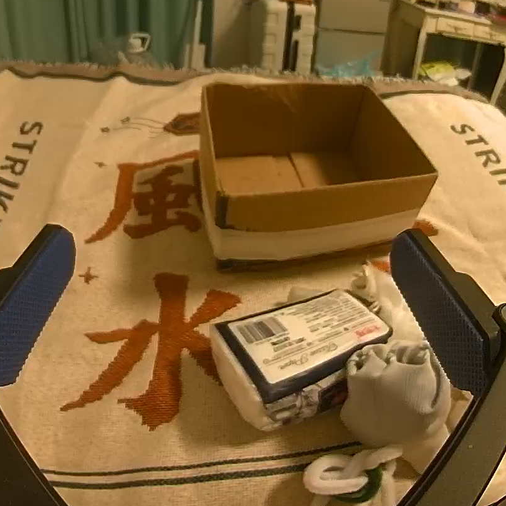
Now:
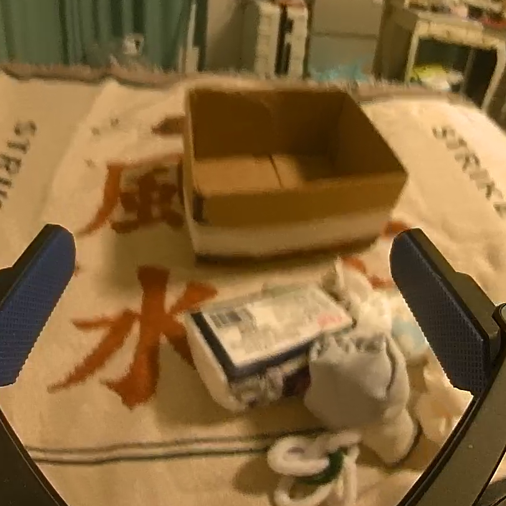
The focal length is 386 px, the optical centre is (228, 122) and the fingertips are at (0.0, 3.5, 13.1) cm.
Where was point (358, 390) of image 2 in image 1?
[403, 405]
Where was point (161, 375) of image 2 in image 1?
[184, 392]
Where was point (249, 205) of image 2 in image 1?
[276, 207]
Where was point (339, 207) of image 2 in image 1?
[367, 207]
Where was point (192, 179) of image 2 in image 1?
[214, 180]
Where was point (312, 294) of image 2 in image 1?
[345, 301]
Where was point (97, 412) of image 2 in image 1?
[116, 432]
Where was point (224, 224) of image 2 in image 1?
[248, 227]
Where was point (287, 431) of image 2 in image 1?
[321, 448]
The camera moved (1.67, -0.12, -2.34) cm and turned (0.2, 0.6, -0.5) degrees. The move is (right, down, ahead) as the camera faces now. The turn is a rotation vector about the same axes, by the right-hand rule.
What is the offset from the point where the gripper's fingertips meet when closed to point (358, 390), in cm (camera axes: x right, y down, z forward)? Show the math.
In image 1: (403, 405)
Lens distortion: too large to triangulate
Estimated depth: about 18.1 cm
Right of the camera: about 7.9 cm
Down from the camera: about 16.2 cm
From the fingertips = (right, down, depth) - fingertips = (7.9, 16.2, 18.1) - (0.0, 3.5, 13.1) = (7.9, 12.7, 5.0) cm
Would closing now pinch that exact spot? no
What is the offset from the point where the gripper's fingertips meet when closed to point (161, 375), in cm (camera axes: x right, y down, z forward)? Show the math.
In image 1: (184, 392)
Lens distortion: too large to triangulate
Estimated depth: about 25.6 cm
Right of the camera: about -5.4 cm
Down from the camera: about 20.2 cm
From the fingertips = (right, down, depth) - fingertips = (-5.4, 20.2, 25.6) - (0.0, 3.5, 13.1) = (-5.4, 16.7, 12.5) cm
Would closing now pinch that exact spot? no
